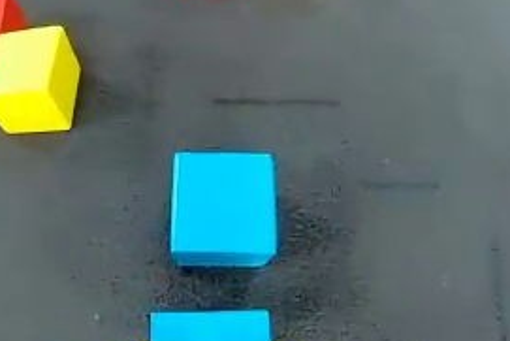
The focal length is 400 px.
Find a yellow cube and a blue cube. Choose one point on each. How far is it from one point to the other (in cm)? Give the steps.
Yellow cube: pixel (31, 76), depth ≈ 12.3 cm
Blue cube: pixel (223, 191), depth ≈ 11.4 cm
Gap across the image ≈ 7.9 cm
Depth gap = 12.3 − 11.4 = 0.9 cm
Total distance = √(gap across the image² + depth gap²) = √(7.9² + 0.9²) = 8.0 cm
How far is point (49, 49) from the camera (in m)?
0.13
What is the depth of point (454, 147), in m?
0.16
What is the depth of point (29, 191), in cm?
14.1
